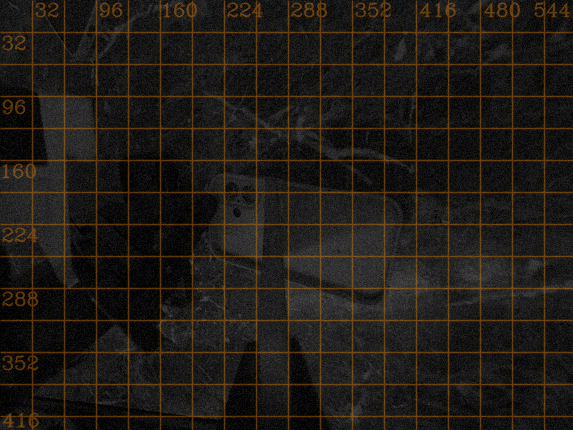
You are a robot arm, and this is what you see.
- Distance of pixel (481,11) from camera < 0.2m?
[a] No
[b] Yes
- [b]
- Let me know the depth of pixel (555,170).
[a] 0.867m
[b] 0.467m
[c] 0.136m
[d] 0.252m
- [c]
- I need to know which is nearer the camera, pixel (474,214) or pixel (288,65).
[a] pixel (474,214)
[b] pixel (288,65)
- [a]
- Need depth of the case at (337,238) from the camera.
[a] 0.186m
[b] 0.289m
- [a]
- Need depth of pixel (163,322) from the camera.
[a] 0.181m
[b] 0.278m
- [b]
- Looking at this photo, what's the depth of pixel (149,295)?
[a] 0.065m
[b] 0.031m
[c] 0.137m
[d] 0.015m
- [c]
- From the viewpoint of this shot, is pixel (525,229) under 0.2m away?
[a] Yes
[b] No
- [a]
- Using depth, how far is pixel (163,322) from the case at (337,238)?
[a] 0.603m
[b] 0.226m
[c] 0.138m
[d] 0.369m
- [b]
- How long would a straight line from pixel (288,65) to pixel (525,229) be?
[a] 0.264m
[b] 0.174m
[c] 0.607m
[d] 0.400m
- [b]
